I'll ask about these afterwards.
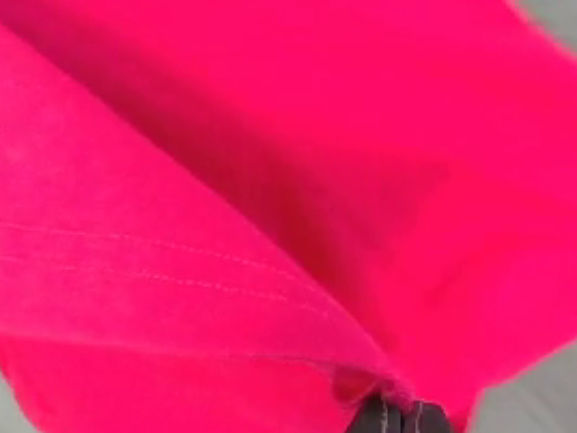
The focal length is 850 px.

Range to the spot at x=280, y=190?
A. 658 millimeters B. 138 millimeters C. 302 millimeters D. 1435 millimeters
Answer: C
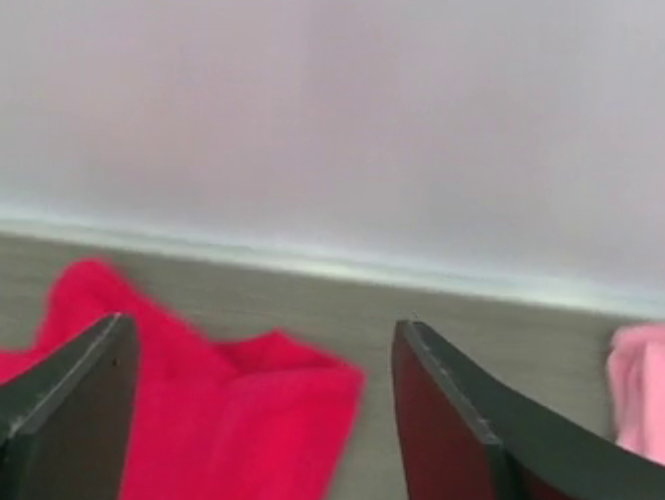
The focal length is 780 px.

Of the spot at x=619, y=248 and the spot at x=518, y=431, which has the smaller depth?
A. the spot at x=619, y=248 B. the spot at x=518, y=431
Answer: B
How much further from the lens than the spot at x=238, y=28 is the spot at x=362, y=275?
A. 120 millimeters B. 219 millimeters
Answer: A
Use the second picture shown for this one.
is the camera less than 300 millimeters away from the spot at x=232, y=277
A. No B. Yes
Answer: A
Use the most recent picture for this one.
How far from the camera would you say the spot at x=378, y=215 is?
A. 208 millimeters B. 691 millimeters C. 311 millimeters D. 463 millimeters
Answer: D
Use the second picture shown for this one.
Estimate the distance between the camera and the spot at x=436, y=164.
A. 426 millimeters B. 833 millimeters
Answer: A
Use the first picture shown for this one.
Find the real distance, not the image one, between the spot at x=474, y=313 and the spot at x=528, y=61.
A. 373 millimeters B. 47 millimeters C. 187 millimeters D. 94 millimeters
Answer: D
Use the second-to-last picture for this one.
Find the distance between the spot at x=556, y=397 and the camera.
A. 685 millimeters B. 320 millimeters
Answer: B
